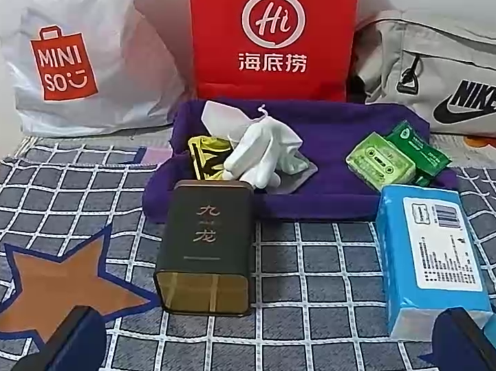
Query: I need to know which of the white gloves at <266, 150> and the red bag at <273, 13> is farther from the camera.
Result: red bag
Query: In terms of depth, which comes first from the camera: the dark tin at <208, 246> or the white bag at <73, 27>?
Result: dark tin
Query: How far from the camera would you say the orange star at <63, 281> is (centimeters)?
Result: 38.2
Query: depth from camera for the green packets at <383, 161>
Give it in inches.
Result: 19.8
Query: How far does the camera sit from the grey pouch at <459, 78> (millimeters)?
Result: 577
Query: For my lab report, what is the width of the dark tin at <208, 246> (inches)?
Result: 3.2
